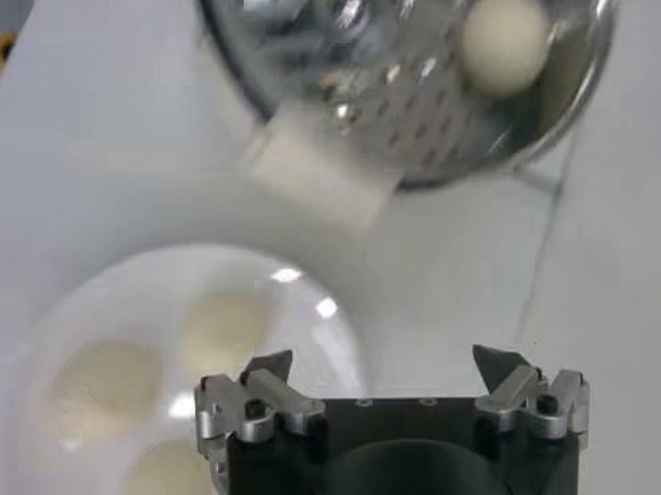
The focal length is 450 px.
<question>Find the distance between the point at (x=465, y=77) and the camera.
A: 34.6 cm
B: 20.5 cm</question>
<answer>A</answer>
<question>What is the Euclidean distance between the point at (x=41, y=279) and the point at (x=465, y=77)?
A: 159.5 cm
B: 78.7 cm
C: 38.9 cm
D: 323.0 cm</question>
<answer>C</answer>
<question>Range to the point at (x=41, y=279)?
A: 76.0 cm
B: 39.1 cm</question>
<answer>B</answer>
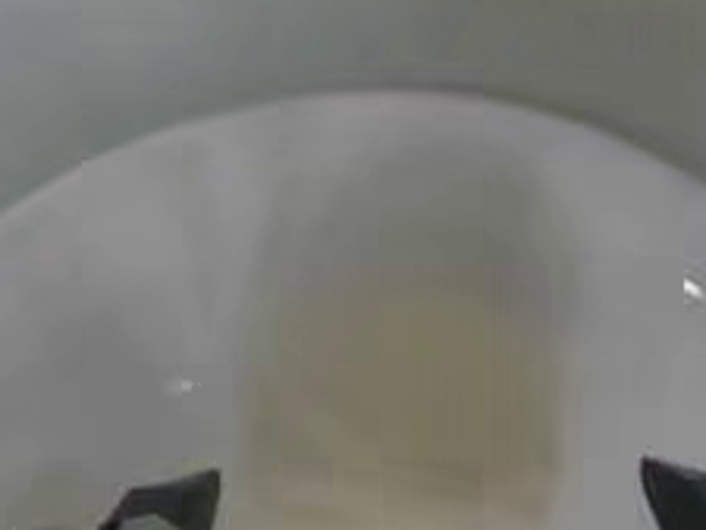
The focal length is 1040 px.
<question>Find the distance between the point at (x=522, y=32) and the camera.
A: 12.8 cm
B: 27.1 cm</question>
<answer>B</answer>
<question>What is the Euclidean distance between the point at (x=453, y=462) and the point at (x=23, y=23)?
A: 69.9 cm
B: 14.9 cm
C: 32.3 cm</question>
<answer>B</answer>
<question>Range to the point at (x=622, y=233)?
A: 51.8 cm
B: 25.4 cm</question>
<answer>B</answer>
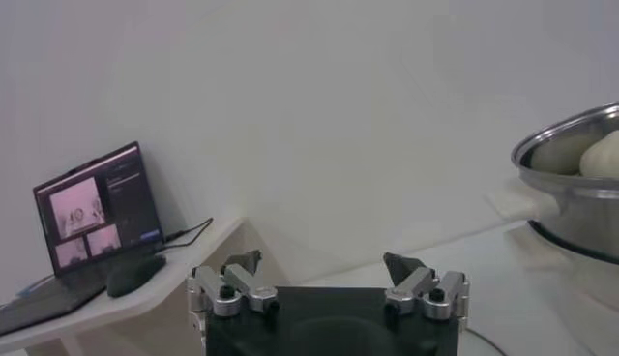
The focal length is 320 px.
<question>Find the distance between the point at (x=406, y=67) and the camera.
A: 31.5 cm
B: 62.8 cm
C: 125.1 cm</question>
<answer>B</answer>
<question>What is the Euclidean distance between the point at (x=542, y=25) and the point at (x=500, y=305)?
A: 49.6 cm
B: 34.0 cm</question>
<answer>A</answer>
<question>Range to the point at (x=319, y=214)?
A: 44.8 cm
B: 72.4 cm</question>
<answer>B</answer>
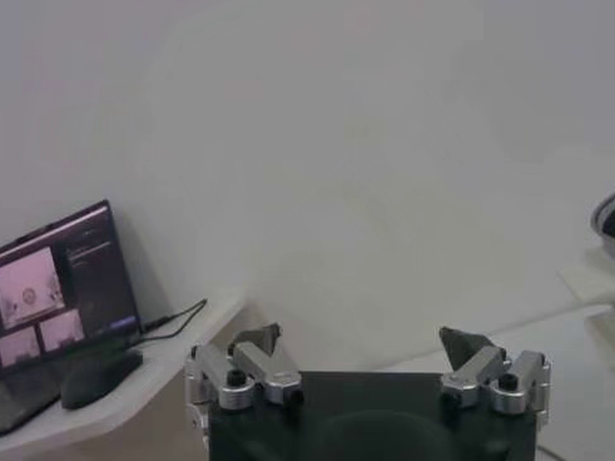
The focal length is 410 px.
<question>Find the distance between the point at (x=95, y=164) and the camera.
A: 151.5 cm
B: 79.6 cm
C: 288.4 cm
D: 548.9 cm</question>
<answer>B</answer>
<question>What is the Euclidean distance between the point at (x=100, y=264) and the point at (x=62, y=73)?
A: 16.2 cm
B: 35.2 cm
C: 76.7 cm
D: 7.4 cm</question>
<answer>B</answer>
<question>Range to the point at (x=149, y=300)?
A: 39.9 cm
B: 81.9 cm</question>
<answer>B</answer>
